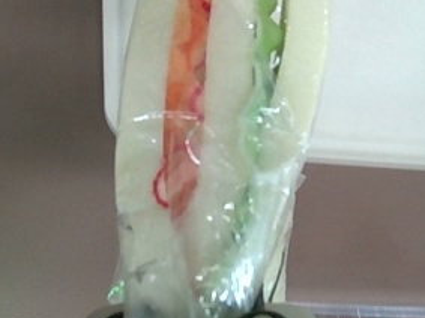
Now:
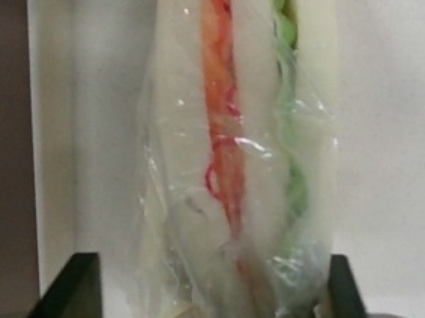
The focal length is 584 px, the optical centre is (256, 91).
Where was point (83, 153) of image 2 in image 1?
out of view
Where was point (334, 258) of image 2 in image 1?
on the gripper
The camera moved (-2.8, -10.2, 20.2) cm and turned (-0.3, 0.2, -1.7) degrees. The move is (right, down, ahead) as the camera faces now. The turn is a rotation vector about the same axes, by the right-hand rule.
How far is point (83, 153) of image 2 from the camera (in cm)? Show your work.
In image 1: out of view, so can't triangulate
Estimated depth ≈ 21.1 cm
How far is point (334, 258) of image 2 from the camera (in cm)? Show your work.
In image 1: it moves with the camera, so can't triangulate
Estimated depth ≈ 14.7 cm
